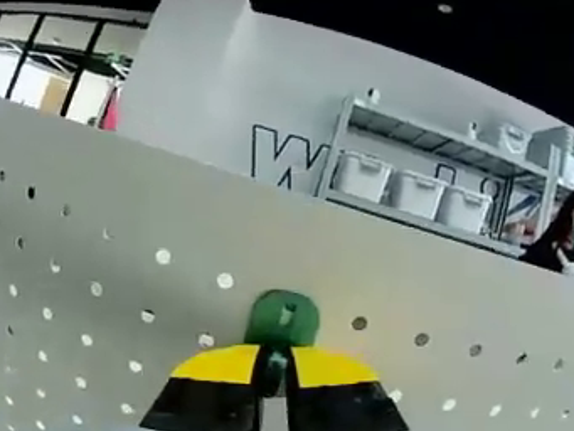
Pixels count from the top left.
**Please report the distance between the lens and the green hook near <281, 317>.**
123 mm or so.

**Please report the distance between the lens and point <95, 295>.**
131 mm or so.

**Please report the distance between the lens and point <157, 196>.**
128 mm or so.

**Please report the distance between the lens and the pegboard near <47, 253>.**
133 mm or so.

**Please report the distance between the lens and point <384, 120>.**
2143 mm or so.

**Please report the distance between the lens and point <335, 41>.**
2598 mm or so.

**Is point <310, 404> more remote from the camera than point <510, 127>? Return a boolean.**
False

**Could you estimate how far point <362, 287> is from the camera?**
The depth is 123 mm.

